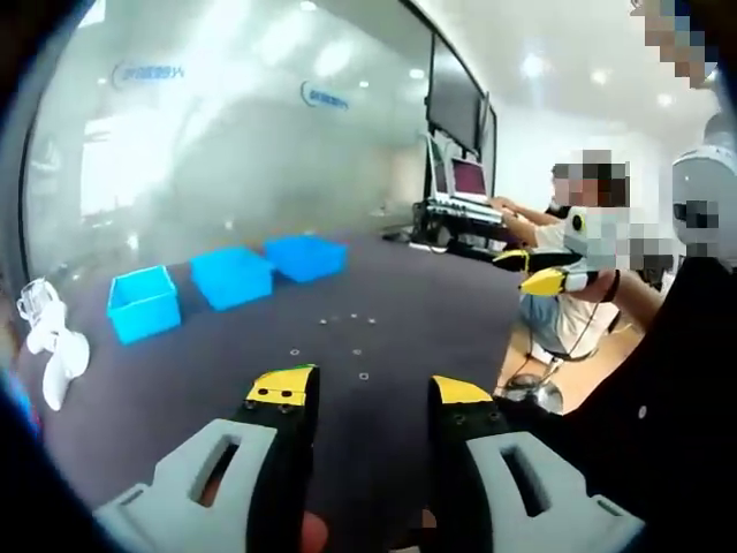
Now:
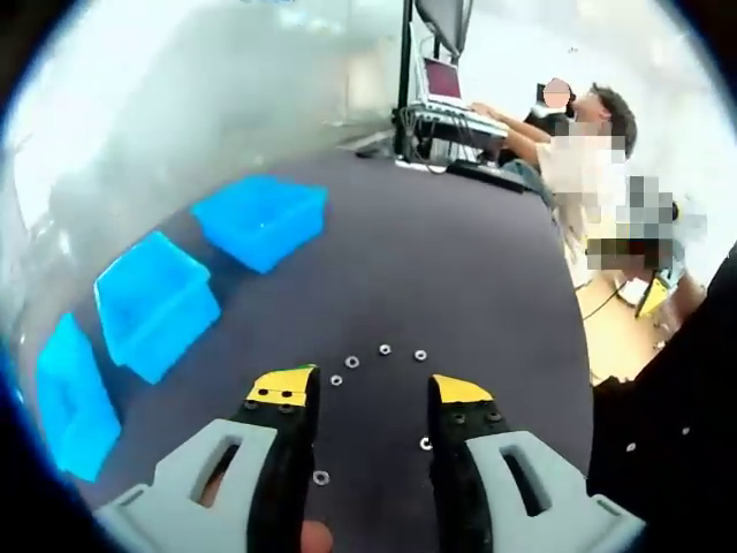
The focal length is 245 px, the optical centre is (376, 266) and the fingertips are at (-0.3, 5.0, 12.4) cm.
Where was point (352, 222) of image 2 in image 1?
[367, 273]
